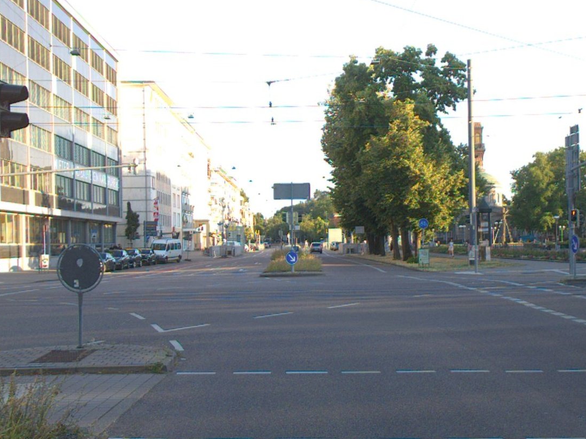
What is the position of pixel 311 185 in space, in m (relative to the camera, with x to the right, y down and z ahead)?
(1.04, -1.78, 47.47)

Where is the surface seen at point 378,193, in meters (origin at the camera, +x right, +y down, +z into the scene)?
(6.36, -1.86, 64.57)

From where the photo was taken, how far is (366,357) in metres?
12.3

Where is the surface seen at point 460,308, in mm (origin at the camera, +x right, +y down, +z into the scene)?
(3847, 1953, 19827)

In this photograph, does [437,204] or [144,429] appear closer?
[144,429]

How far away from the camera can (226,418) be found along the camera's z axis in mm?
7901

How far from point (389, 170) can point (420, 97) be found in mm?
7304

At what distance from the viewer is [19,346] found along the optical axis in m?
14.4

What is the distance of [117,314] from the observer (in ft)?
64.4

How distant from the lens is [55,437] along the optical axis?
5.99 meters

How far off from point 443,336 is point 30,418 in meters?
9.91

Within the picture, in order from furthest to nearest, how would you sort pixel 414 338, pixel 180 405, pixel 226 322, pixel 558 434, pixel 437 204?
pixel 437 204, pixel 226 322, pixel 414 338, pixel 180 405, pixel 558 434

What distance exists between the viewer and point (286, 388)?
384 inches

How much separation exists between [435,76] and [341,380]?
59758 millimetres

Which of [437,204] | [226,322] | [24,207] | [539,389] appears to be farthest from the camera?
[24,207]

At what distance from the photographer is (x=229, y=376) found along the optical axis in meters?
10.6

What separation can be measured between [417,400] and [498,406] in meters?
0.85

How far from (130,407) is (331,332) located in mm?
7436

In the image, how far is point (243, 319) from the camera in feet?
59.4

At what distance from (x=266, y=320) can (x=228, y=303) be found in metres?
5.09

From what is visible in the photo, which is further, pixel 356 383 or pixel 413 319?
pixel 413 319

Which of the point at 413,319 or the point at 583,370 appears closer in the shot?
the point at 583,370

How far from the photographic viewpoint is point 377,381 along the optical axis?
10154 mm
